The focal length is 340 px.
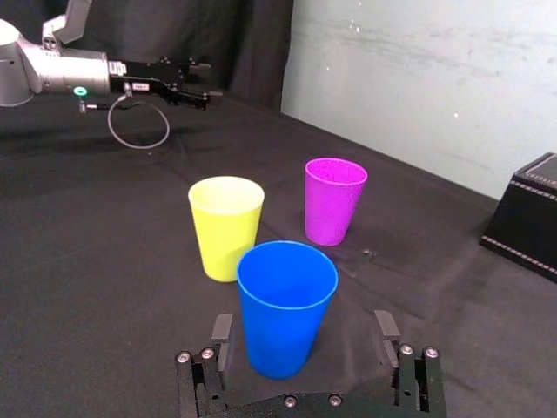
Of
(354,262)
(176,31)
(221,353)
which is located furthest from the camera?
(176,31)

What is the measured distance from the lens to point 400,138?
2.889ft

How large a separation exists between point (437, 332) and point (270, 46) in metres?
0.907

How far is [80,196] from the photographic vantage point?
16.56 inches

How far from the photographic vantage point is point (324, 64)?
0.999 meters

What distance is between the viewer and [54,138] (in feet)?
1.847

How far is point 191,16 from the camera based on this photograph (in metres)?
0.856

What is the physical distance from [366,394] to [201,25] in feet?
3.053

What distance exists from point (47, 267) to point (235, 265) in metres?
0.174

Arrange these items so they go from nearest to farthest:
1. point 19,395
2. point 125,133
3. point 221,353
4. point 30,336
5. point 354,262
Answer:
1. point 221,353
2. point 19,395
3. point 30,336
4. point 354,262
5. point 125,133

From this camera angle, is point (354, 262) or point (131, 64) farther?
point (131, 64)

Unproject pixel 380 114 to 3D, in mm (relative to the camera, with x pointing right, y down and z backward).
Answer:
(262, -265, -906)

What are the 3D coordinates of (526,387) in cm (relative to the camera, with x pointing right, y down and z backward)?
(18.1, 12.8, -25.1)

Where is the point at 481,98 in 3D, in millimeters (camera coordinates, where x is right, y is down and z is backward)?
(421, -244, -715)

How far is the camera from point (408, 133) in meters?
0.860

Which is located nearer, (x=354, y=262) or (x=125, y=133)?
(x=354, y=262)

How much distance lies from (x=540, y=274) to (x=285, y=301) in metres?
0.294

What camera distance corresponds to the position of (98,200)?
1.361 feet

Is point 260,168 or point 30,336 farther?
point 260,168

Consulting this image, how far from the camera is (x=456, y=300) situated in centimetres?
32.4

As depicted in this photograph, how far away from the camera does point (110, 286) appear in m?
0.300

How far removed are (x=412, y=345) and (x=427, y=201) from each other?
26.7 centimetres

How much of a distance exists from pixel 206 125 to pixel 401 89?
49.2cm
